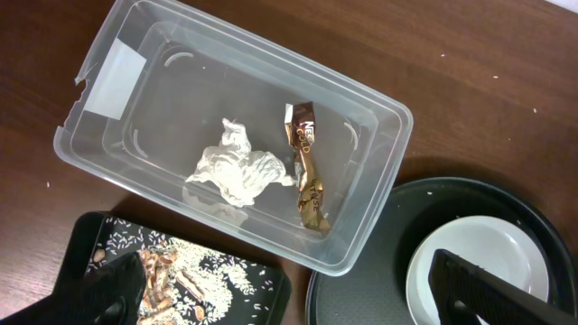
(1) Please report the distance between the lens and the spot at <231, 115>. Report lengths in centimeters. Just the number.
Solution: 38.3
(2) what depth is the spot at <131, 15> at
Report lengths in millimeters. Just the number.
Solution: 302
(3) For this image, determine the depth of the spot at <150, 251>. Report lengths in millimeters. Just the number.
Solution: 380
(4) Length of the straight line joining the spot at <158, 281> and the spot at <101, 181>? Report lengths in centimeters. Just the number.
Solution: 15.1
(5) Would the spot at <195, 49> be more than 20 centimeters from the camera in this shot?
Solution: yes
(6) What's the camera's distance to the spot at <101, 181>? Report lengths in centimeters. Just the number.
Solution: 38.3
